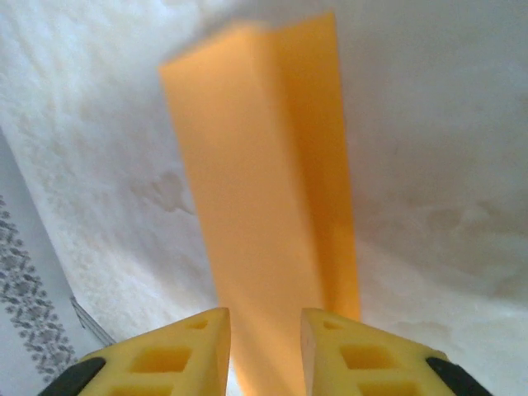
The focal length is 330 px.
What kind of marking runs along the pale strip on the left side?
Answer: A dark, ornate patterned band
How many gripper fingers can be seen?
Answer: Two
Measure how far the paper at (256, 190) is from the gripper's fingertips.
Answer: 2.3 inches
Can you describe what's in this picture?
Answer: A folded orange sheet that looks like paper lies on a pale, mottled surface, with two yellow gripper fingers reaching in from the bottom edge.
